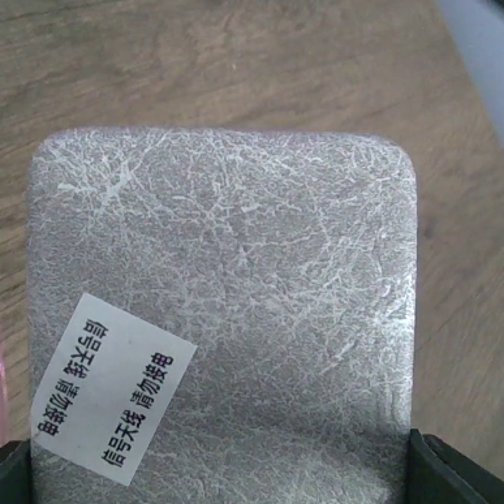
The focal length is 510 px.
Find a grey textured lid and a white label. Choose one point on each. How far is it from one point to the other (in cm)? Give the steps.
Grey textured lid: pixel (263, 245), depth: about 8.1 cm
White label: pixel (113, 374), depth: about 8.1 cm
Gap in the image plane: about 3.1 cm
Depth gap = 8.1 - 8.1 = 0.0 cm
Distance = sqrt(gap in the image plane^2 + depth gap^2) = sqrt(3.1^2 + 0.0^2) = 3.1 cm
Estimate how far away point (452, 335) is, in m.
0.377
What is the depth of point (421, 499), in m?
0.080
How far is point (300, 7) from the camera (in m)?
0.350
